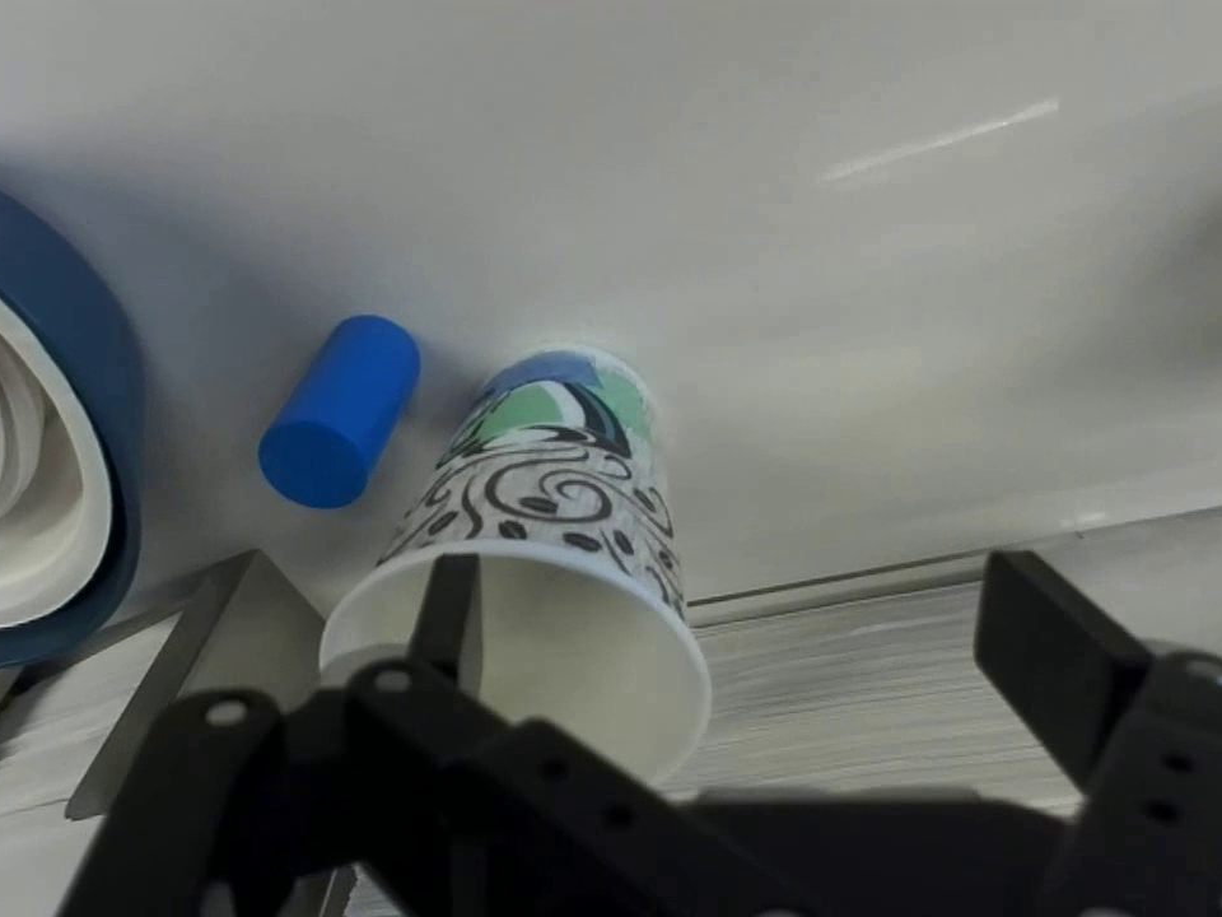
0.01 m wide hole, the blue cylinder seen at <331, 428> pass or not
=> No.
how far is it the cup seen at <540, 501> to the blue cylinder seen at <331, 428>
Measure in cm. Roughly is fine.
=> About 7 cm.
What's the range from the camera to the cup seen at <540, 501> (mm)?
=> I'd estimate 202 mm.
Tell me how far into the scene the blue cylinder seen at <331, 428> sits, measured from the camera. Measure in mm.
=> Looks like 235 mm.
